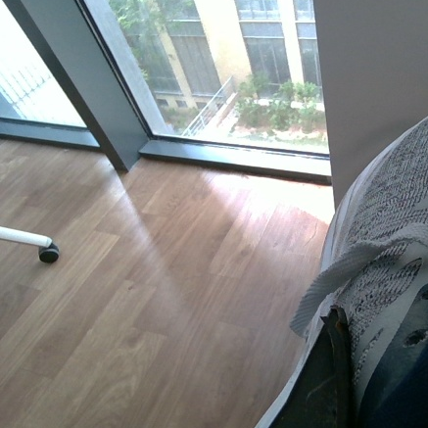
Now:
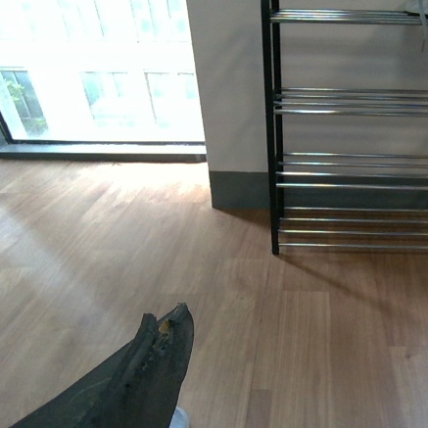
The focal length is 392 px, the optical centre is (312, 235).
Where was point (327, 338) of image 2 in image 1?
hidden
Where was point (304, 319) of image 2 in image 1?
hidden
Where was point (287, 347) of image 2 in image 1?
hidden
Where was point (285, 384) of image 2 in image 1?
hidden
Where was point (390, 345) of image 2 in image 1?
out of view
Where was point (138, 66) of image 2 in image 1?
out of view
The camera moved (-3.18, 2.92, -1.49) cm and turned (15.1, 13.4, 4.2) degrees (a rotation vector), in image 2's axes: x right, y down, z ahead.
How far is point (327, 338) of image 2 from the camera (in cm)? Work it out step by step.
Same point in image 1: hidden, so can't triangulate
Estimated depth ~ 73.7 cm
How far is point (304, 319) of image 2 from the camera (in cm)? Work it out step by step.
Same point in image 1: hidden, so can't triangulate
Estimated depth ~ 77.4 cm
